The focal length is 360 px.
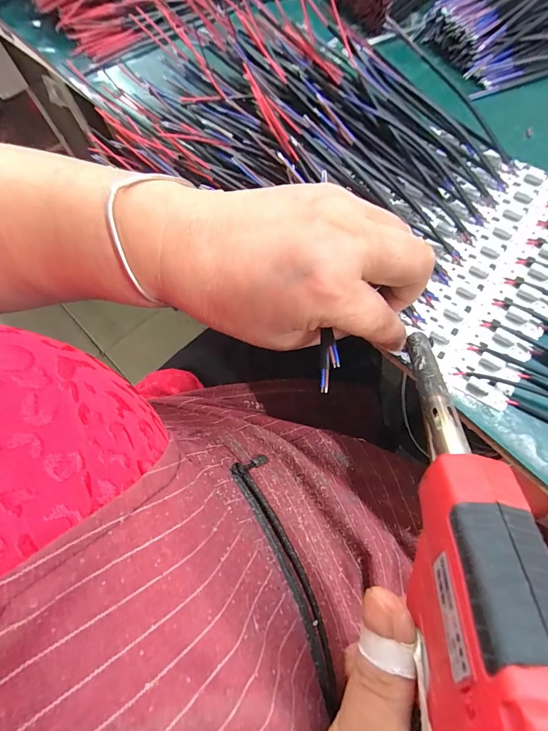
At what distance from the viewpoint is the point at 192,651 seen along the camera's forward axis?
0.110 metres

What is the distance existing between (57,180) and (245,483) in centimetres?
18.8

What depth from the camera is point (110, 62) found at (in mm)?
391

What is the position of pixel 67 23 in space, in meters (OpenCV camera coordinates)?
(-0.197, -0.323, 0.406)

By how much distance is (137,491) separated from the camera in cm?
13.5

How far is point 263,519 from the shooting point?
0.200 m

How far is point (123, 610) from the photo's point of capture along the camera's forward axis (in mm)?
106

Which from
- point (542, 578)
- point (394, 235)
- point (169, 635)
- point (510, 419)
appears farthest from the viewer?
point (510, 419)

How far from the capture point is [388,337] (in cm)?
19.6

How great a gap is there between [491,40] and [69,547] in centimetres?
46.8

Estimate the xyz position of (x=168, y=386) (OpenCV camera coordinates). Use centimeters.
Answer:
(-10.3, 2.5, 36.2)

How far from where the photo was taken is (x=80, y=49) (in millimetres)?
391

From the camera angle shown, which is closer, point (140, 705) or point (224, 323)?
point (140, 705)

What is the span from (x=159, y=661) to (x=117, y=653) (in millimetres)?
13

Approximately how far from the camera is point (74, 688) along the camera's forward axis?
0.088 metres

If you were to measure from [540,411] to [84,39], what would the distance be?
52.2cm

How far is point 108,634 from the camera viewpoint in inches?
3.94

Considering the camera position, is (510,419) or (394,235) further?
(510,419)

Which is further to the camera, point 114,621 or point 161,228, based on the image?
point 161,228

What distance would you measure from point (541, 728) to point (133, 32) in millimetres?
544

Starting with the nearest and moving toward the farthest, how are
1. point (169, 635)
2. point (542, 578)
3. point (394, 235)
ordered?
point (542, 578) → point (169, 635) → point (394, 235)

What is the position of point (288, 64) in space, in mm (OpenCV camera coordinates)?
(14, -245, 331)

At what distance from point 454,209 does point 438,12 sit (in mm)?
213
